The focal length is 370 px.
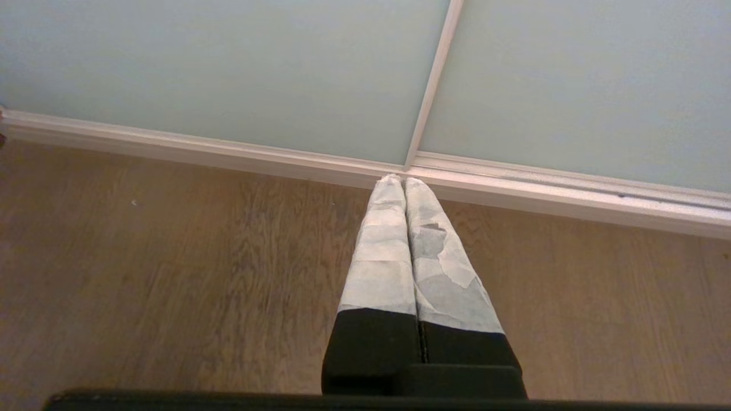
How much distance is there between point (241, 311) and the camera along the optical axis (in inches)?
26.17

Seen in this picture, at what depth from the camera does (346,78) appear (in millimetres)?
545

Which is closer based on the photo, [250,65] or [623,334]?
[250,65]

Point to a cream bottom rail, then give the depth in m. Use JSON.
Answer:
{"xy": [228, 151], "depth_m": 0.740}

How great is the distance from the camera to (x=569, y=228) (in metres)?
0.79

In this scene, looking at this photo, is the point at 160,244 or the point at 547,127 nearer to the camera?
the point at 547,127

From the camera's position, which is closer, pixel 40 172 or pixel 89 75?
pixel 89 75

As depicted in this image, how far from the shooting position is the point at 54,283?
2.174 feet

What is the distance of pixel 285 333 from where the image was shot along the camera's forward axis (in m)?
0.65

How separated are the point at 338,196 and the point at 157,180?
380 mm

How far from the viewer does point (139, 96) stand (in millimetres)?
640

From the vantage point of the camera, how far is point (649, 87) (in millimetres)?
487

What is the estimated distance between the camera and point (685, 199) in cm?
71.1

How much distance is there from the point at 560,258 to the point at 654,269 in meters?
0.21

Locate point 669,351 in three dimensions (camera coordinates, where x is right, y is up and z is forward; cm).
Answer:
(58.1, -27.9, 69.4)

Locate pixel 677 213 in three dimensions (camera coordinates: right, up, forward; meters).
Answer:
(0.638, -0.015, 0.742)

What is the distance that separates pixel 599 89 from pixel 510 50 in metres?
0.15

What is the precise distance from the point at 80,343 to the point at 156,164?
0.36 meters
